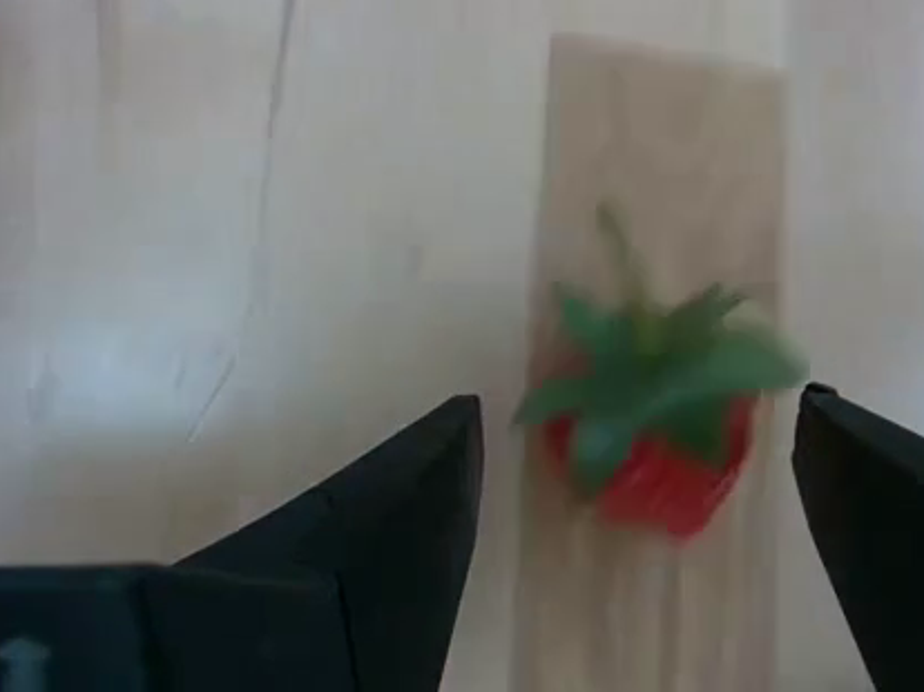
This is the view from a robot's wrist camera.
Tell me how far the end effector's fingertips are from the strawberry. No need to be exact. 13mm from the fingertips.
